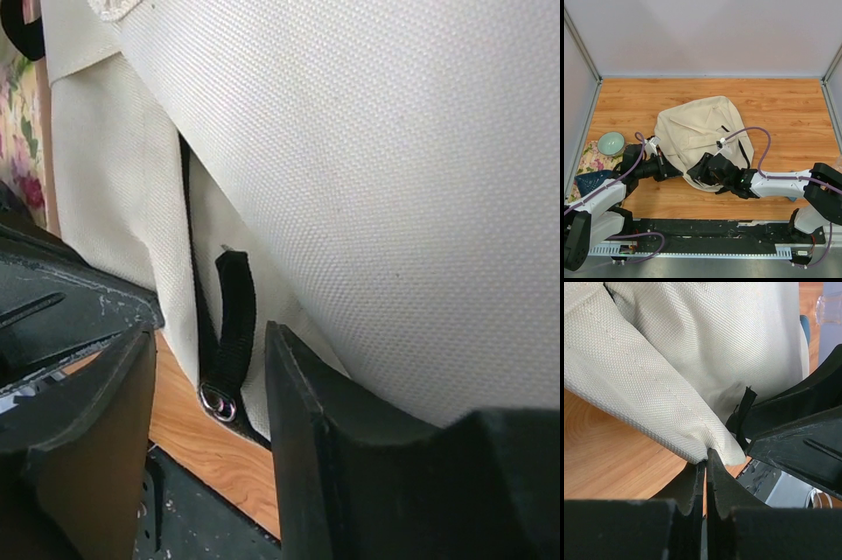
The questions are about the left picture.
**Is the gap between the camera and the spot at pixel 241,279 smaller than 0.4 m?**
yes

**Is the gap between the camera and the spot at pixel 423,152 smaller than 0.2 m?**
yes

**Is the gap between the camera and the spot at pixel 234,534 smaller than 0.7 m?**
yes

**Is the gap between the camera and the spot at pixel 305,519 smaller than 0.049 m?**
no

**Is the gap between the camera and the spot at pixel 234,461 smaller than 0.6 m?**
yes

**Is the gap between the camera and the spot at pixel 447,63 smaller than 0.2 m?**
yes

